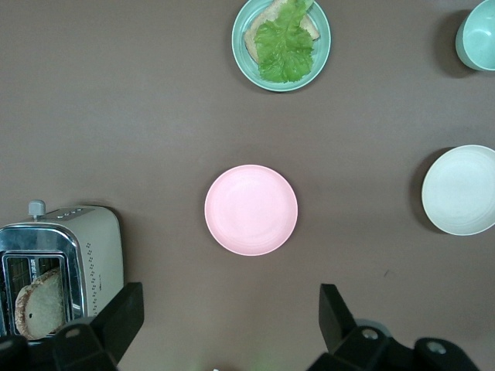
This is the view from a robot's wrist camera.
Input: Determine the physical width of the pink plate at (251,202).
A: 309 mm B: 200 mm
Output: B
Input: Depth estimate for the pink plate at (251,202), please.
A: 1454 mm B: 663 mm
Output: B
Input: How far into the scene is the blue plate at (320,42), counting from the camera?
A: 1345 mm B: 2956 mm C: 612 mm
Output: C
